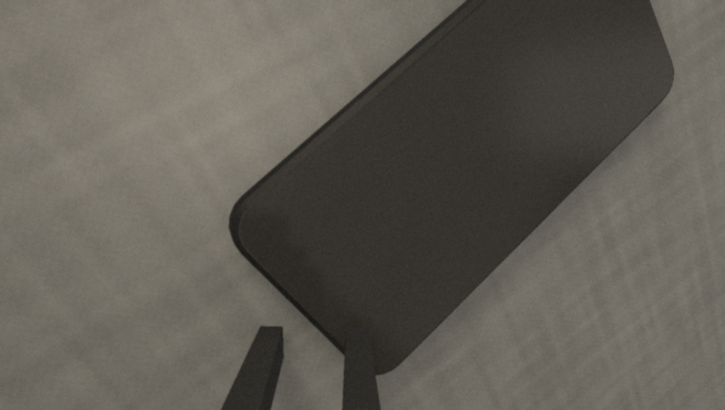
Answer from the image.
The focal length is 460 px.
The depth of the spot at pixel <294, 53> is 4.5 inches.
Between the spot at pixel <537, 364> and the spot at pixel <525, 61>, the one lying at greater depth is the spot at pixel <537, 364>.
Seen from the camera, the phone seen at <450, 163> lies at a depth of 5.0 inches.
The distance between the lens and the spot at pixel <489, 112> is 5.1 inches.
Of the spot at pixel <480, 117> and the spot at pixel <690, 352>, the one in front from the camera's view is the spot at pixel <480, 117>.
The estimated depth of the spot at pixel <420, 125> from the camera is 4.8 inches.
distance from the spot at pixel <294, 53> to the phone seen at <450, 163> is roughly 2.0 inches
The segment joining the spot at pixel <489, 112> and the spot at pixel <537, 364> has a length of 3.8 inches.
